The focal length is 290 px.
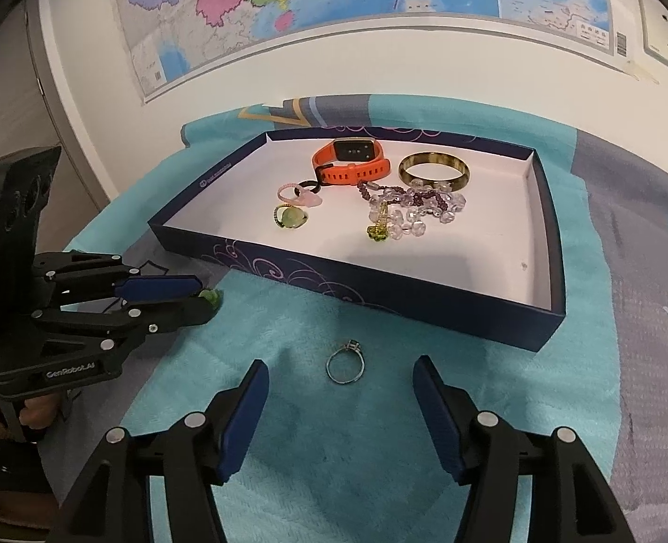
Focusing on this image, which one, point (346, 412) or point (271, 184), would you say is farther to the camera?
point (271, 184)

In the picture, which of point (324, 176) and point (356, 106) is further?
point (356, 106)

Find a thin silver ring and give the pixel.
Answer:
(345, 369)

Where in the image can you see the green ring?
(212, 297)

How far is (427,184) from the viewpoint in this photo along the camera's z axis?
0.207 meters

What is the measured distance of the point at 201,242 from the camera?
0.609 feet

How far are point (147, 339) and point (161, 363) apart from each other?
28 millimetres

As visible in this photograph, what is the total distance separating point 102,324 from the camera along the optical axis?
4.09 inches

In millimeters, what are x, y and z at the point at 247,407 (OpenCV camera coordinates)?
(-29, 45, 85)

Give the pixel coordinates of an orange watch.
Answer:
(352, 161)

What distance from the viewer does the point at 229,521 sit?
82mm

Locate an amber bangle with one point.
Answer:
[434,168]

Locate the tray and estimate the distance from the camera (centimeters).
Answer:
(362, 287), 13.8 centimeters

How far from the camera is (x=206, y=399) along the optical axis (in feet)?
0.420

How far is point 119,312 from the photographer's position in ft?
0.389

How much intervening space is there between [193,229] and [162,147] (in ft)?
2.008

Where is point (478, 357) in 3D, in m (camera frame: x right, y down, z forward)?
(0.068, 0.039, 0.117)

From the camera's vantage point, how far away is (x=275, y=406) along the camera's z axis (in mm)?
121

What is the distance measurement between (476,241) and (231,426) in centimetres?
16.9

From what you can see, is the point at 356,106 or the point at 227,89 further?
the point at 227,89

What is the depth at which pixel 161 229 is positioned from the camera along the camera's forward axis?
0.206 m
